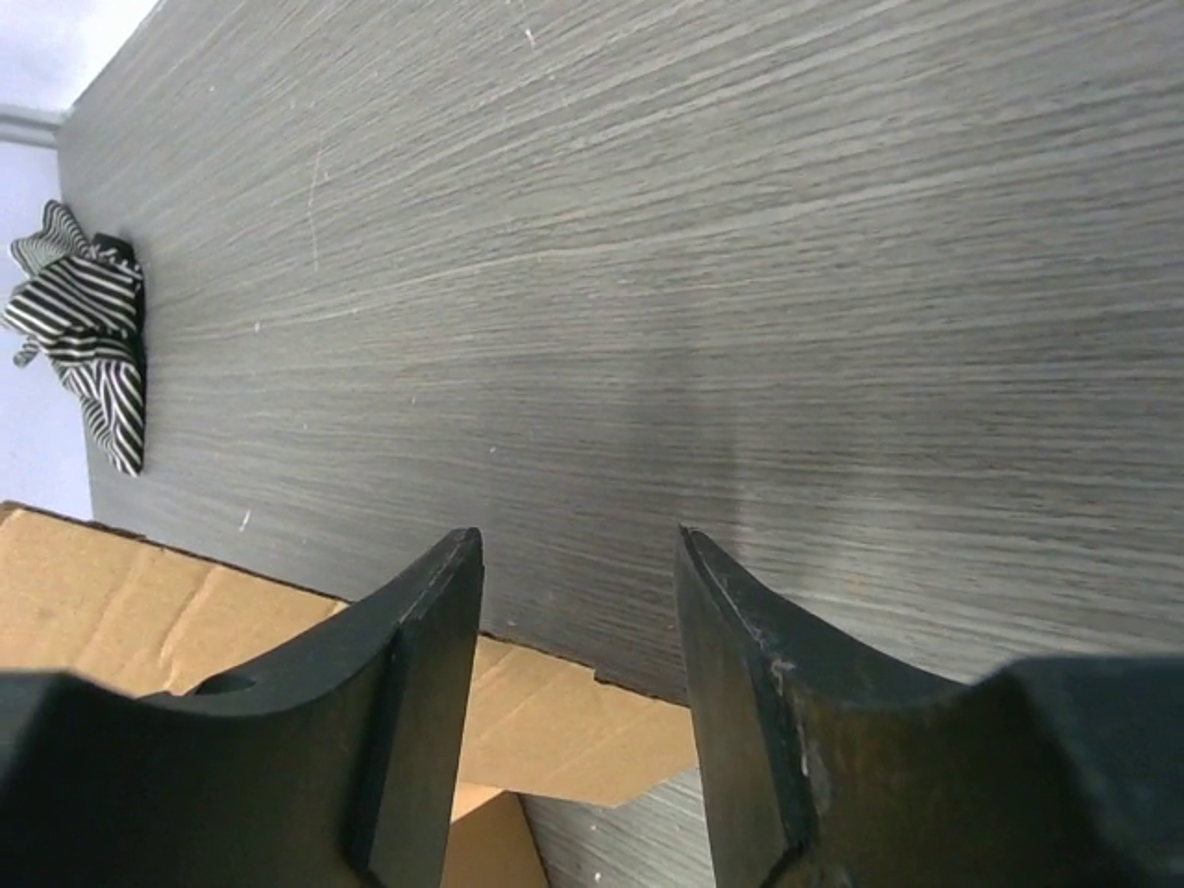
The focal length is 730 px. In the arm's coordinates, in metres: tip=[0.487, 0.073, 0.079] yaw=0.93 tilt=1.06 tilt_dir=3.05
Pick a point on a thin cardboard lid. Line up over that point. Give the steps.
Thin cardboard lid: at (137, 615)
Spot straight below the gripper: (735, 512)
Offset right in the picture ≈ -0.036 m
Offset up in the picture ≈ -0.010 m
Picture right, in the arm's axes = (cos(yaw), sin(yaw)) = (cos(0.93), sin(0.93)) = (0.598, 0.802)
Picture up, in the arm's axes = (-sin(yaw), cos(yaw)) = (-0.802, 0.598)
Move = offset right × picture right + offset up × picture up = -0.036 × (0.598, 0.802) + (-0.010) × (-0.802, 0.598) = (-0.014, -0.035) m
New position = tip + move = (0.487, 0.073) + (-0.014, -0.035) = (0.473, 0.038) m
Distance to move = √((-0.014)² + (-0.035)²) = 0.038 m
Already lined up (within 0.02 m)? 0.038 ≥ 0.02, so no
